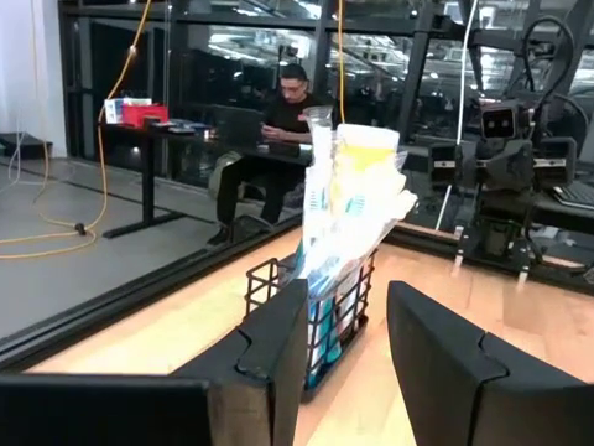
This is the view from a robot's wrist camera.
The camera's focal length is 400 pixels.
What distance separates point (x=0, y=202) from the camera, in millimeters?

3142 millimeters, roughly.

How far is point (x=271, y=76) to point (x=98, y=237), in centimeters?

My estimate is 209.4 centimeters.

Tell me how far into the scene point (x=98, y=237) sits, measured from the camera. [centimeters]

About 271.1 centimeters.

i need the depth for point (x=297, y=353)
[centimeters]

It's 8.2 centimeters away.

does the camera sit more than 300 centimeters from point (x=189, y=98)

Yes

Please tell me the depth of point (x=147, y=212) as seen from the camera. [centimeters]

Estimated at 306.4 centimeters.

